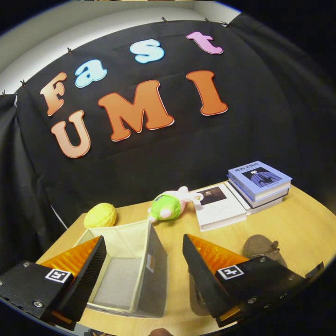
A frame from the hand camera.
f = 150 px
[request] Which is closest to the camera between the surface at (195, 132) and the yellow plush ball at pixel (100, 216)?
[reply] yellow plush ball at pixel (100, 216)
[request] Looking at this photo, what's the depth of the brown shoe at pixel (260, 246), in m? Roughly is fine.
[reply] 0.25
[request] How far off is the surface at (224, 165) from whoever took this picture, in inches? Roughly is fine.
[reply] 33
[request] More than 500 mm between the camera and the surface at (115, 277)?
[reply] No.
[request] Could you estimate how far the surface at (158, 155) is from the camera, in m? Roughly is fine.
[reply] 0.82
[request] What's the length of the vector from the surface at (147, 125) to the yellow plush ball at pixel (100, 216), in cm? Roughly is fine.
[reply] 56
